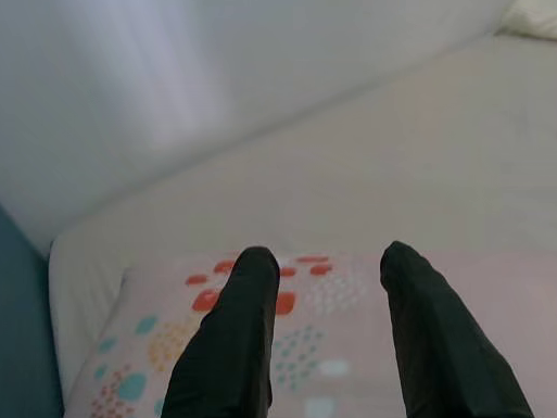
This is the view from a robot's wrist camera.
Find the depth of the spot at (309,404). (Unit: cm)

Around 37.0 cm.

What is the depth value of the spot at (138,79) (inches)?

Depth: 33.5 in.

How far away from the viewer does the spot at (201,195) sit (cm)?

Its depth is about 87.2 cm.

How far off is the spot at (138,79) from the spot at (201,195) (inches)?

It comes to 10.0 in.

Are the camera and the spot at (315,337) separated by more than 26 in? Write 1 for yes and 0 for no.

0

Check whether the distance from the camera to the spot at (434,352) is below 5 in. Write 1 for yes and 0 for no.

1

